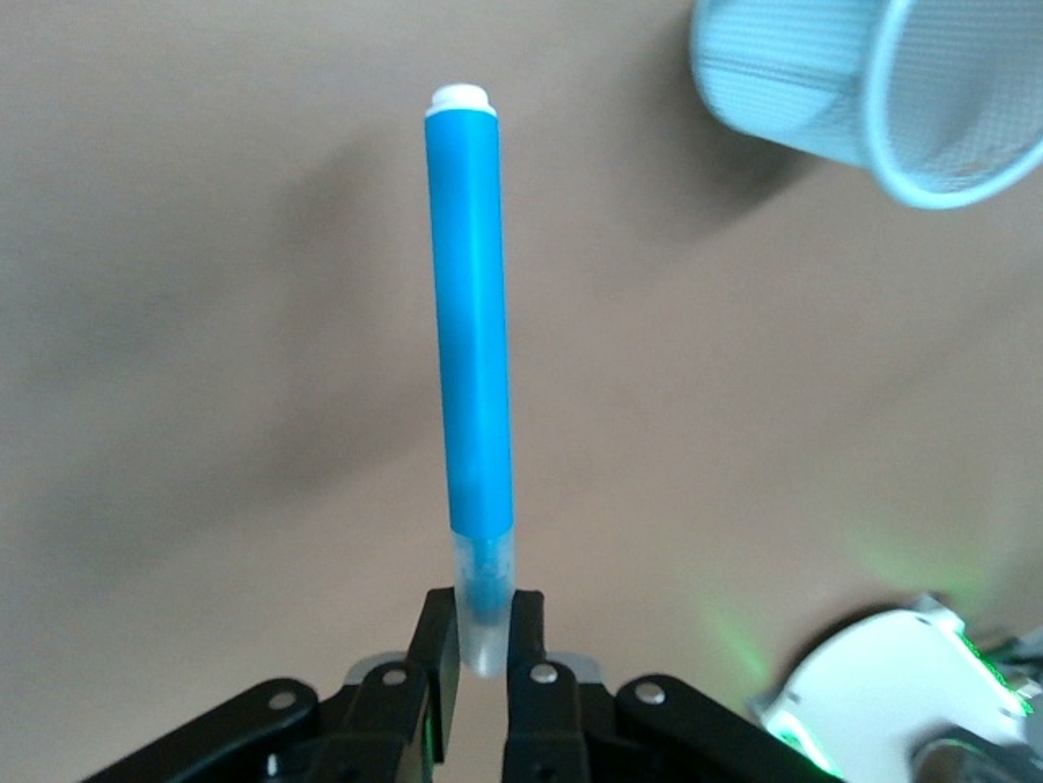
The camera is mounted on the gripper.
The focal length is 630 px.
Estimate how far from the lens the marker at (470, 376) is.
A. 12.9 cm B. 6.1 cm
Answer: A. 12.9 cm
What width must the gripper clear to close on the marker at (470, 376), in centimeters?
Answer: 1.4 cm.
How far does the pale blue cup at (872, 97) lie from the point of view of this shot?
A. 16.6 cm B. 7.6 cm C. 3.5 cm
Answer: A. 16.6 cm
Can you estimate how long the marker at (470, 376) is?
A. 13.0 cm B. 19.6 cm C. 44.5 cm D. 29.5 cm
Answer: A. 13.0 cm
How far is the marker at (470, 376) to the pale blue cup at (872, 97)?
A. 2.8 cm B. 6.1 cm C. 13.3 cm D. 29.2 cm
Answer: C. 13.3 cm
